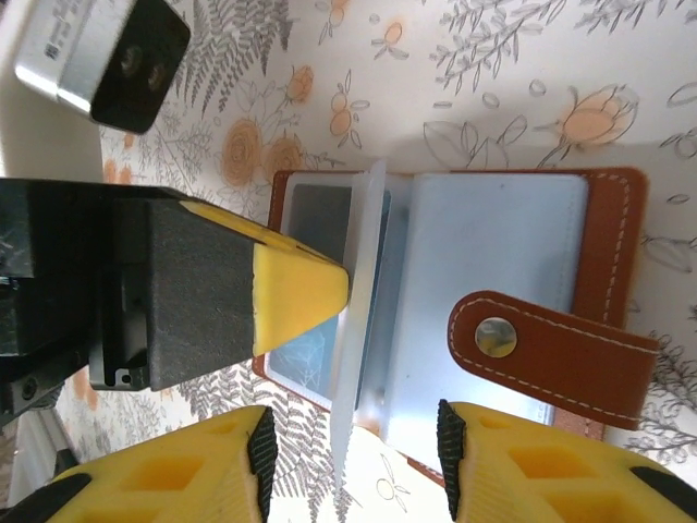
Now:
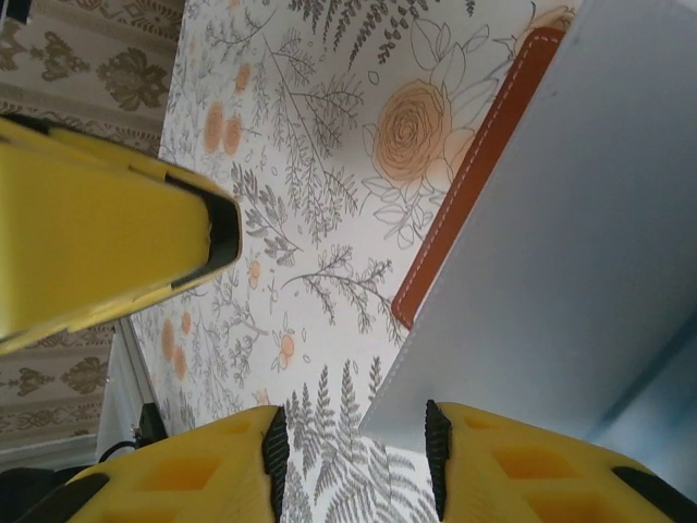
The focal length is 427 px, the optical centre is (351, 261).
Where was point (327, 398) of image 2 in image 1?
hidden
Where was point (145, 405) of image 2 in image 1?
[59, 453]
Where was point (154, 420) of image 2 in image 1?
[69, 463]
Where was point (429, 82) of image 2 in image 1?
[248, 119]
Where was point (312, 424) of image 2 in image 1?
[202, 387]
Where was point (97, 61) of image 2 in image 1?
out of view
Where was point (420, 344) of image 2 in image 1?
moved
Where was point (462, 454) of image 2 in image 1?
on the gripper
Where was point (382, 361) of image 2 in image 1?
hidden
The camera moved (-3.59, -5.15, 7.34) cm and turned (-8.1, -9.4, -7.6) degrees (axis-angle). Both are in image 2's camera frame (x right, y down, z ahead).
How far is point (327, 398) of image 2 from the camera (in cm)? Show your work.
Same point in image 1: hidden, so can't triangulate
Estimated depth ~ 20.3 cm
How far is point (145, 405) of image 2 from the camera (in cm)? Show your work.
Same point in image 1: (59, 453)
Lens distortion: small
With the camera's turn undone = (59, 453) rotated by (8.1, 9.4, 7.6) degrees = (146, 341)
Shift in y = 341 - 405 = -64 px
Pixels from centre = 341 - 261 = 80 px
Depth = (focal length * move down - pixels from centre * move ahead) / shift = (427 * (-5.15) - 80 * 7.34) / (-64) = (-2199.05 - 587.2) / (-64) = -2786.25 / (-64) = 43.5 cm
